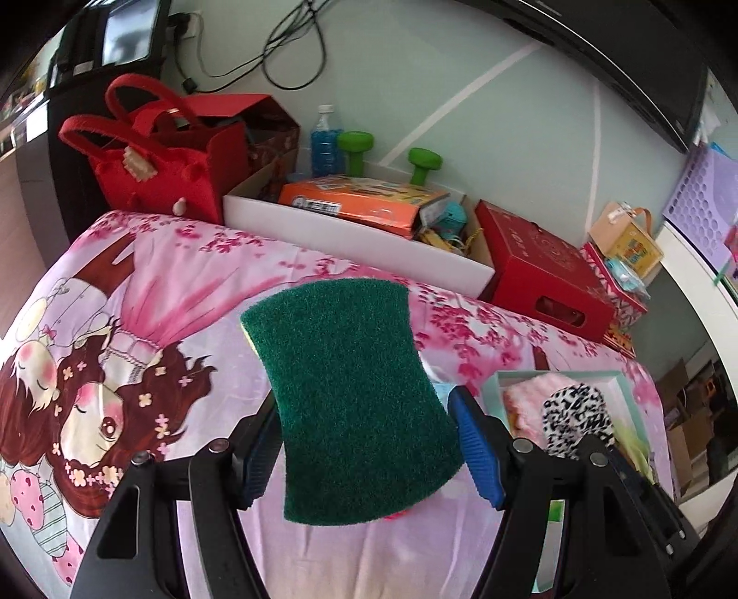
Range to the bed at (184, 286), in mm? I'd estimate 263mm.
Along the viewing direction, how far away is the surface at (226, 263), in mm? It's about 303mm away.
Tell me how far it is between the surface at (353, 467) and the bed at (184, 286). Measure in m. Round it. 0.28m
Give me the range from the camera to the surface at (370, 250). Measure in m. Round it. About 0.37m.
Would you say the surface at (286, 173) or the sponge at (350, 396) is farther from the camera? The surface at (286, 173) is the more distant one.
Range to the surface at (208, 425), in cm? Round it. Depth: 18cm.
